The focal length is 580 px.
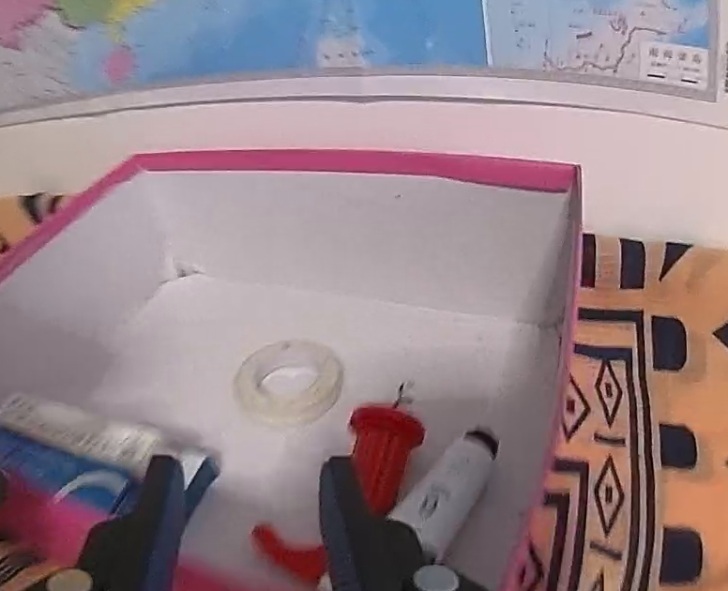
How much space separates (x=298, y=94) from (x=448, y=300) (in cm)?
16.1

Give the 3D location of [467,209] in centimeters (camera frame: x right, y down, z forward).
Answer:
(5.7, -4.6, 30.9)

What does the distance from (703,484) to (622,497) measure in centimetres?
4.7

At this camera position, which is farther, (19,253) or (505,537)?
(19,253)

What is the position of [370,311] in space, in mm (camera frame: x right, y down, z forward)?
(4, 10, 366)

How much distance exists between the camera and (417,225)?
1.074 feet

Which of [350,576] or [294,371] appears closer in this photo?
[350,576]

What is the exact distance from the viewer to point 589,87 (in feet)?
0.941

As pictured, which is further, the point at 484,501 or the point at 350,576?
the point at 484,501

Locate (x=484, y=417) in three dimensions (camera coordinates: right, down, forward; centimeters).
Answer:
(6.3, 6.1, 28.7)

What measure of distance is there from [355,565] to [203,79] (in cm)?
36.6

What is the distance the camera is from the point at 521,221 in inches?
11.81

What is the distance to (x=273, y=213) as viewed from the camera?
360 millimetres

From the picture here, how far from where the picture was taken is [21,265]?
292mm

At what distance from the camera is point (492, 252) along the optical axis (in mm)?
318

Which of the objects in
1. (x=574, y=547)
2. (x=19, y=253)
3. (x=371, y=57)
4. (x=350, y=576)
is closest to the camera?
(x=350, y=576)

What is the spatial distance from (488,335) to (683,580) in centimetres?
17.9

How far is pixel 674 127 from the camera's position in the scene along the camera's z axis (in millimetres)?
278

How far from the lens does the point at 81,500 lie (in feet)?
0.697

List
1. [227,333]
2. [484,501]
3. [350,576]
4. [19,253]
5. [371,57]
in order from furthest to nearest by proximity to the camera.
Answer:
[227,333] > [371,57] > [19,253] > [484,501] > [350,576]

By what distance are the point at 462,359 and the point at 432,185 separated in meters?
0.097

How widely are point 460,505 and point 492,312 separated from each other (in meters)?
0.145

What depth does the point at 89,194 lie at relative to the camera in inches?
13.26
